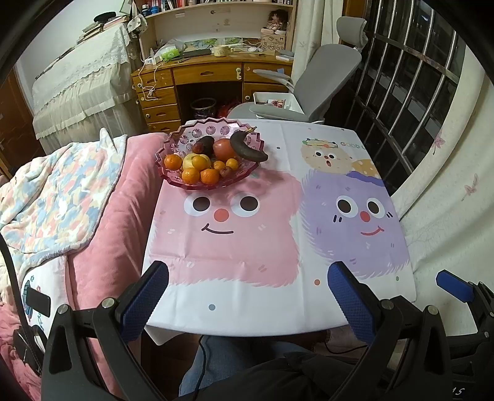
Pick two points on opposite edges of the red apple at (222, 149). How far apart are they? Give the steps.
Physical size ~ 6.0 cm
Edges: (217, 139), (227, 160)
Size in the image = sqrt((227 - 217)**2 + (160 - 139)**2) = 23 px
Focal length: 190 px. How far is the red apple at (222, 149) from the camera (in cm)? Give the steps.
Depth = focal length * physical size / size in the image = 190 * 6.0 / 23 = 49.6 cm
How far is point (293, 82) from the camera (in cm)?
98.6
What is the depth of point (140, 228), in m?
0.638
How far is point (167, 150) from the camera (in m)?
0.471
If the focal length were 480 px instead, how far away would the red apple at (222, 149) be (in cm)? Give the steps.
Depth = focal length * physical size / size in the image = 480 * 6.0 / 23 = 125.2 cm
